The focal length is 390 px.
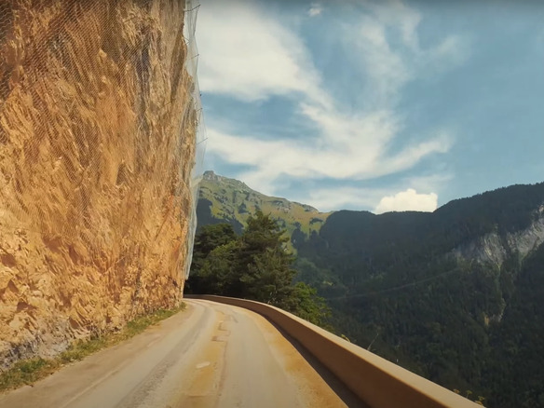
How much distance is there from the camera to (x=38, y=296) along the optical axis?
7713 mm

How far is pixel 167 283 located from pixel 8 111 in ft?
53.3

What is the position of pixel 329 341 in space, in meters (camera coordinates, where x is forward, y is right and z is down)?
(8.95, 1.28, 3.14)

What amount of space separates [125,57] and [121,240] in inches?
237

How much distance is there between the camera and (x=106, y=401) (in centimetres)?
560

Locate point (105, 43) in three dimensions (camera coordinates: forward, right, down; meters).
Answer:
(10.76, -4.78, -4.61)

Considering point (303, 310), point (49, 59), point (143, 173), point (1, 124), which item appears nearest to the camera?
point (1, 124)

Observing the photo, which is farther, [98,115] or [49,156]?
[98,115]

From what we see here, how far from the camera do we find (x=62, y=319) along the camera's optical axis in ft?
28.5

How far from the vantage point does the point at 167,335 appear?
1345 centimetres

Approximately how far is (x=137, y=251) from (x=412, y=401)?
12514 millimetres

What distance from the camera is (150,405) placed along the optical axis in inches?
216

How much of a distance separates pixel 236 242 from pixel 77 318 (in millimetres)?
50490

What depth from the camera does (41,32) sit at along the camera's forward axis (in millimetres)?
7876

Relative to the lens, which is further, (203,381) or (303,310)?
(303,310)

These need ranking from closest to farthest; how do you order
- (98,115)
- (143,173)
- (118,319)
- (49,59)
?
(49,59) < (98,115) < (118,319) < (143,173)

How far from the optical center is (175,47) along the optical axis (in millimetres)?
18930

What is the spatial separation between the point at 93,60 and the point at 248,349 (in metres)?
9.25

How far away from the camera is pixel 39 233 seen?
7872 millimetres

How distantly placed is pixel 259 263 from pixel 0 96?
41.8m

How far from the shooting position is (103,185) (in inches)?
436

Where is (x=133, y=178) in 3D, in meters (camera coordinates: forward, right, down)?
(13.59, -5.00, -0.92)

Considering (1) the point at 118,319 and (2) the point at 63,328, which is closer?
(2) the point at 63,328
